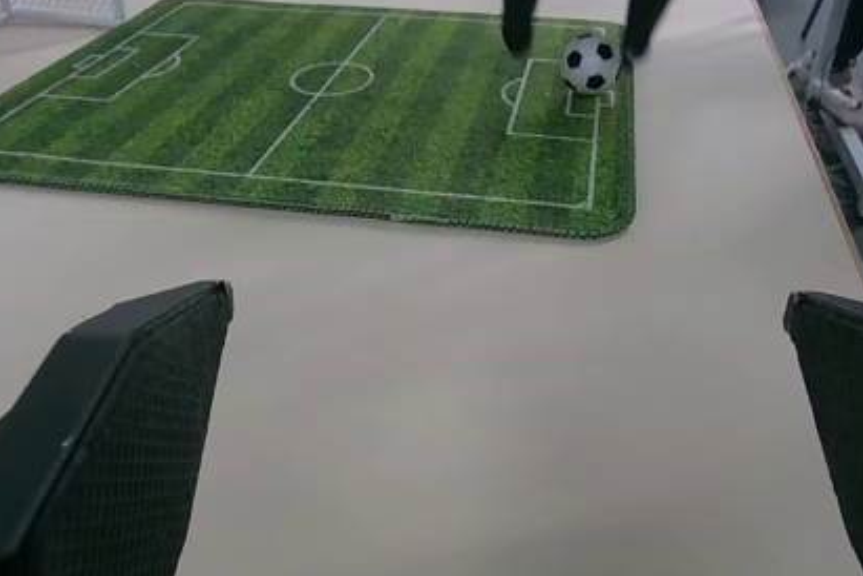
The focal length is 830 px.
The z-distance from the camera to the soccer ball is 30.6 cm.
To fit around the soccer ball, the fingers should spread 2.2 cm.
